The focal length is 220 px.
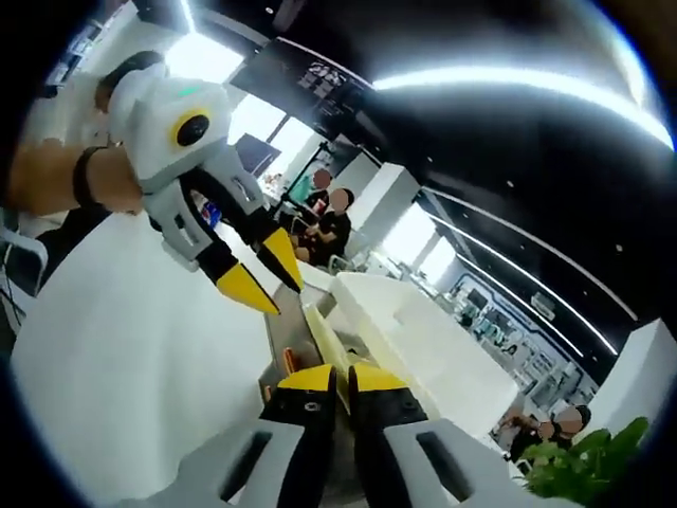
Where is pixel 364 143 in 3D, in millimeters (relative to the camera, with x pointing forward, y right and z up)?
(4272, 467, 2528)

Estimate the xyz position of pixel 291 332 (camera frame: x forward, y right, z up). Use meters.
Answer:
(0.189, -0.045, -0.063)

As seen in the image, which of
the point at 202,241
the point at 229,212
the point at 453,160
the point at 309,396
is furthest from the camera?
the point at 453,160

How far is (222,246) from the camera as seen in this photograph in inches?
5.26

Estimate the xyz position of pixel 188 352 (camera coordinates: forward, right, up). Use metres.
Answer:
(0.257, -0.231, -0.136)

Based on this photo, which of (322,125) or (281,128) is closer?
(322,125)

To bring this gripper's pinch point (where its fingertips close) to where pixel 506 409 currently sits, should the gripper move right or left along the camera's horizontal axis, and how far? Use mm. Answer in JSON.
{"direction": "right", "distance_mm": 136}

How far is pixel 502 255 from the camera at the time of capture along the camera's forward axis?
3793 millimetres

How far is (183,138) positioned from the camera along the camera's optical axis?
9.1cm

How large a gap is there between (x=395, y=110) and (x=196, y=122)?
3.389m

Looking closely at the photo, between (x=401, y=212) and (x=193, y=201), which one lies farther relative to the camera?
(x=401, y=212)

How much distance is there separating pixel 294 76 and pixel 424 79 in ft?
5.020

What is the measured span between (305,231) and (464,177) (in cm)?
250.0

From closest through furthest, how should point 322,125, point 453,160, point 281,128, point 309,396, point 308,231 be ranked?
point 309,396 < point 322,125 < point 281,128 < point 308,231 < point 453,160

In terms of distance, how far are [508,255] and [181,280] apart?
492.2 cm

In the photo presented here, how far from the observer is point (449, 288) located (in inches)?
202.19

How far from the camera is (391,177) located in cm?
419.1

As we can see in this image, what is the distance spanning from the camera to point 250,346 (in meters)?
0.365

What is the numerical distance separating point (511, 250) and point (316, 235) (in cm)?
365.1

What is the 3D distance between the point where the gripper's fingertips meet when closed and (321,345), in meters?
0.040

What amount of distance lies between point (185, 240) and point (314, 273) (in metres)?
0.835

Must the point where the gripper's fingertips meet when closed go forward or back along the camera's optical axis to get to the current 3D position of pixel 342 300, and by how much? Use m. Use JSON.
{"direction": "forward", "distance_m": 0.109}

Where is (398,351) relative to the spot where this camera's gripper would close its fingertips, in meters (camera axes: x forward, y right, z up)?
(0.042, 0.035, -0.018)

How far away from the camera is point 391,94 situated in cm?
230.1

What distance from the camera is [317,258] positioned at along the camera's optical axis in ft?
7.712

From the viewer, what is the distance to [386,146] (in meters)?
3.865
